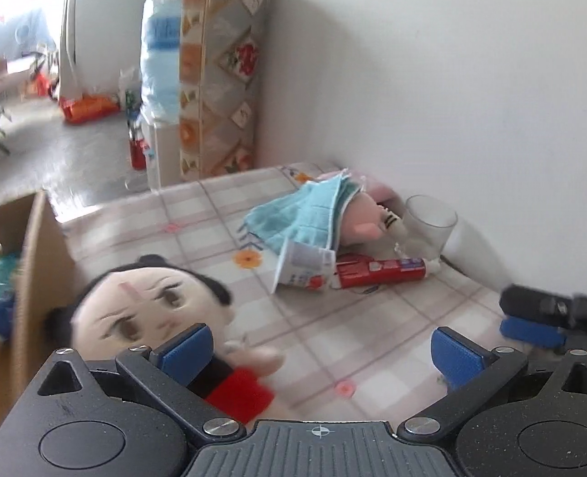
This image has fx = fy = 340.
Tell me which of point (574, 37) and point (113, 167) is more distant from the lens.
Point (113, 167)
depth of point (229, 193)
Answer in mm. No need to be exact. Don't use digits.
Five hundred twenty-six millimetres
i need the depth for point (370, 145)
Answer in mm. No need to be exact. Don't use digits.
Five hundred sixty-one millimetres
